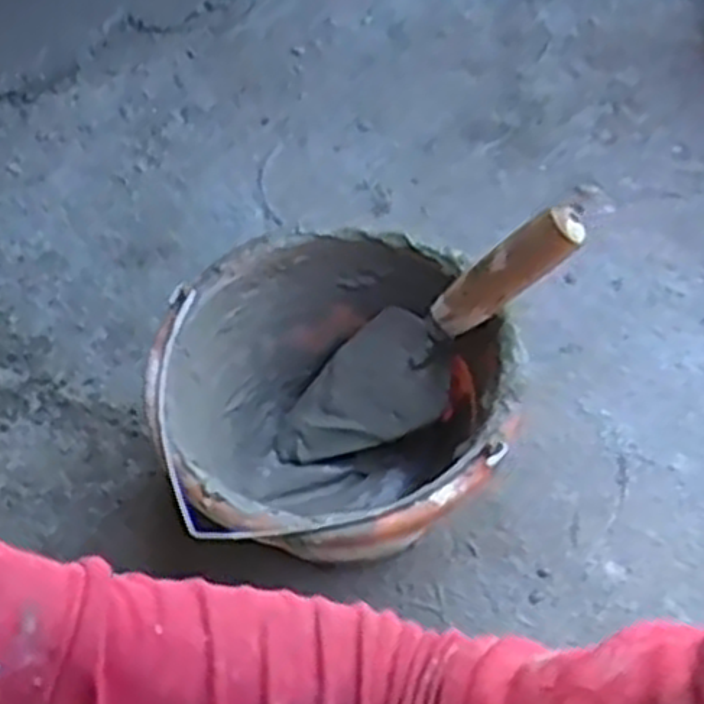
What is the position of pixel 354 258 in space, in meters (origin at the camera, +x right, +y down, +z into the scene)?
(0.002, -0.069, 0.809)

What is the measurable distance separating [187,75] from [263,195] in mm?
194

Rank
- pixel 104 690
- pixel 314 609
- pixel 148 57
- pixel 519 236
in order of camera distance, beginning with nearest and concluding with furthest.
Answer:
pixel 104 690 → pixel 314 609 → pixel 519 236 → pixel 148 57

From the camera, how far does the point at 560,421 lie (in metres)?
0.888

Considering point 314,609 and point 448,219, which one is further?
point 448,219

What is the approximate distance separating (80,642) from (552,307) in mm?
691

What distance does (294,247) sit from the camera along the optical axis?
2.624 ft

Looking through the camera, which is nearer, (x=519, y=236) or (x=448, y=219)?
(x=519, y=236)

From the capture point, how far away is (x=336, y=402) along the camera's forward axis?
0.849 meters

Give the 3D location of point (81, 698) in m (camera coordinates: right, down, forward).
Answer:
(-0.086, 0.111, 0.341)

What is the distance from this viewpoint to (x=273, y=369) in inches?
34.41

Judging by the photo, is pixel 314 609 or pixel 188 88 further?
pixel 188 88

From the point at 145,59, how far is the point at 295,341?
1.475ft

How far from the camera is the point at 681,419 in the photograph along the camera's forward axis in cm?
89.3

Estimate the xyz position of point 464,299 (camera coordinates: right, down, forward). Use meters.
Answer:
(0.075, -0.034, 0.735)

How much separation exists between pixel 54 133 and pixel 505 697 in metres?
0.895

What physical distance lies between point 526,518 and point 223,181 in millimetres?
443

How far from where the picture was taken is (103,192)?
1.060m

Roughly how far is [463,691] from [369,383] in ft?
1.567

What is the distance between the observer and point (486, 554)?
823 millimetres

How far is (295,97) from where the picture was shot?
110.5cm

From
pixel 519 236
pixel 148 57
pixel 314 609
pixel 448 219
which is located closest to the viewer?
pixel 314 609

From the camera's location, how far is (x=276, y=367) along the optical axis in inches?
34.50
